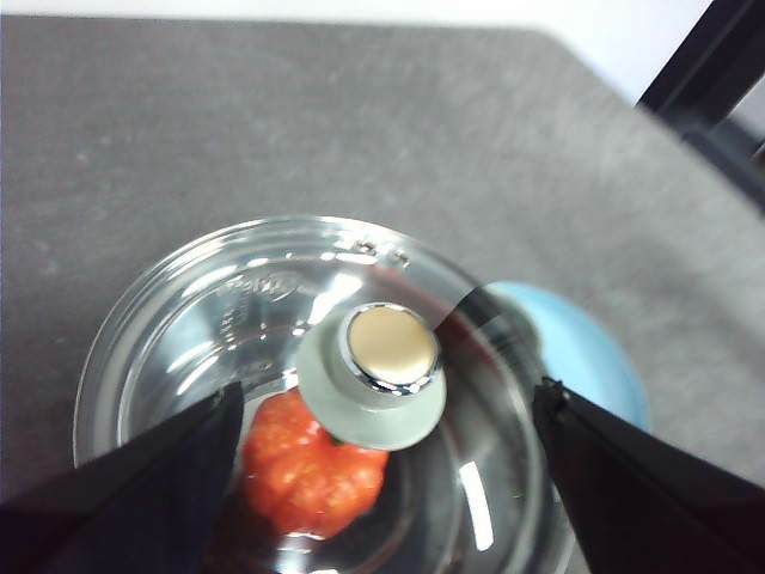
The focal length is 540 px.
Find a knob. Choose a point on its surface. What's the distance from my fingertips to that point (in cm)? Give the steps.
Where the fingertips would meet: pixel (391, 397), depth ~ 13.3 cm
Knob: pixel (373, 372), depth ~ 21.6 cm
Forward = object depth - fingertip depth = 21.6 - 13.3 = 8.3 cm
Right of the fingertips ~ -0.7 cm
Down from the fingertips ~ 0.7 cm
Straight-line distance = sqrt(forward**2 + right**2 + down**2) = sqrt(8.3**2 + (-0.7)**2 + 0.7**2) = 8.4 cm
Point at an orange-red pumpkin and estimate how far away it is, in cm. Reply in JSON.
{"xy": [312, 459], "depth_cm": 26.8}
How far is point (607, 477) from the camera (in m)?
0.10
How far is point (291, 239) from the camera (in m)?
0.32
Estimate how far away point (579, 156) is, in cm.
78.0
